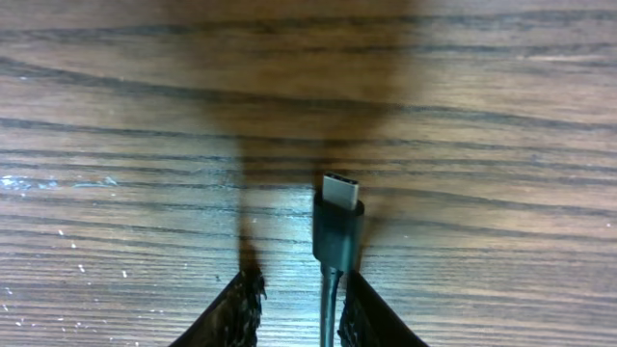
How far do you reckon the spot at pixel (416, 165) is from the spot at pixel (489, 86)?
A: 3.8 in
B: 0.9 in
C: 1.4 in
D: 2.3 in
B

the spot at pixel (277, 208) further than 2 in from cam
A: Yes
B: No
A

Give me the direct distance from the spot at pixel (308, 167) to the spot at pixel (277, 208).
0.6 in

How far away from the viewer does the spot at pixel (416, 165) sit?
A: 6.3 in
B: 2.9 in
B

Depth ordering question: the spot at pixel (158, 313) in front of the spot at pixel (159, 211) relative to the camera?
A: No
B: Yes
A

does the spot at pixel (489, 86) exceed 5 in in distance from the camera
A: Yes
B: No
B

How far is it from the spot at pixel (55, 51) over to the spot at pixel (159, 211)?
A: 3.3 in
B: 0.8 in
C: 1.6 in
C

